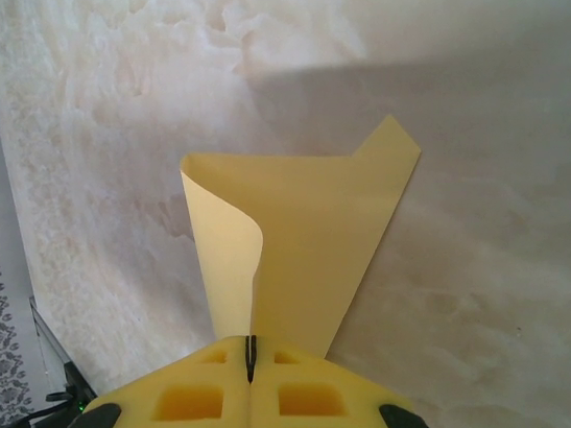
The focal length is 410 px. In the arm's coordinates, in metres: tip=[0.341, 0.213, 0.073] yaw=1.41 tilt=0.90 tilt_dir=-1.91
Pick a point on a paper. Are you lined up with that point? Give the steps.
Paper: at (289, 228)
Going straight down, the gripper lands at: (403, 276)
Gap right in the image ≈ -0.037 m
Gap up in the image ≈ 0.009 m
Image right, in the arm's axes = (cos(yaw), sin(yaw)) = (cos(1.41), sin(1.41)) = (0.160, 0.987)
Image up, in the arm's axes = (-sin(yaw), cos(yaw)) = (-0.987, 0.160)
Move = gap right * image right + gap up * image up = -0.037 * (0.160, 0.987) + 0.009 * (-0.987, 0.160) = (-0.015, -0.035) m
New position = tip + move = (0.341, 0.213) + (-0.015, -0.035) = (0.326, 0.178) m
Length of the move = sqrt((-0.015)^2 + (-0.035)^2) = 0.038 m
Lined up (within 0.02 m)? 0.038 >= 0.02, so no
